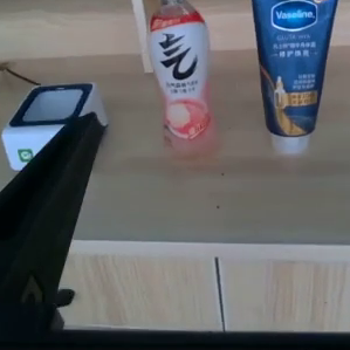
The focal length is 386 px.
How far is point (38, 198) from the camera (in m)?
0.083
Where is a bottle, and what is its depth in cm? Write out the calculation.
Position in the image: (180, 67)
Edge pixels: (152, 57), (208, 56)
Size in pixels = √((208 − 152)² + (57 − 56)²) = 56 px
True size ≈ 5.5 cm
Distance from the camera = focal length × true size / size in pixels = 386 × 5.5 / 56 = 37.9 cm
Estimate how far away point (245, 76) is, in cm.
63.5
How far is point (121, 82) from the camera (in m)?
0.657
